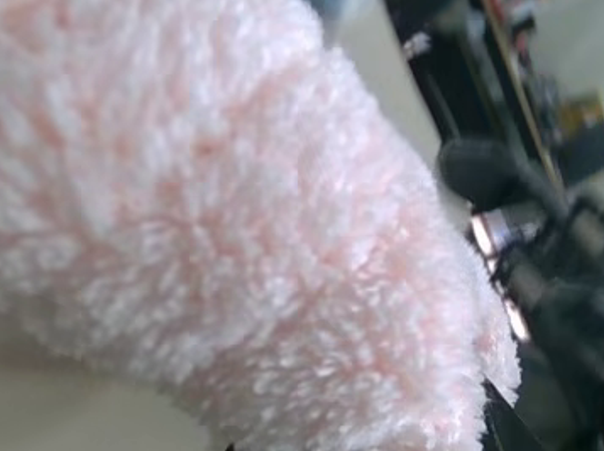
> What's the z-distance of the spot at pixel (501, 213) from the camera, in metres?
Its depth is about 0.312 m.
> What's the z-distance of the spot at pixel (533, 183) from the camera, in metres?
Its depth is about 0.300 m.
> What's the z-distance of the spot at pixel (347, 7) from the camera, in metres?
Its depth is about 0.439 m.
